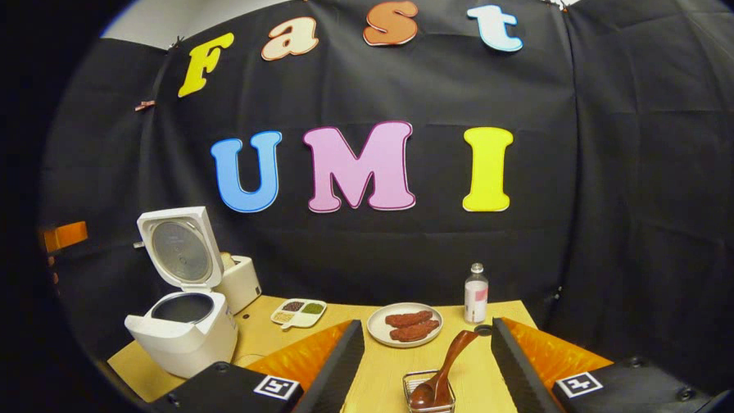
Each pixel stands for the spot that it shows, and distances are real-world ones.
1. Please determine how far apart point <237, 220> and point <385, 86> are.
75.5 cm
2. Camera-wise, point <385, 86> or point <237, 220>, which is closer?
point <385, 86>
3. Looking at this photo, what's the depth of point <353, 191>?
83.0 cm
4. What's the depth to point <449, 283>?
81.4 cm
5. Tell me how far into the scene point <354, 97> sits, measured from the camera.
78.1 cm
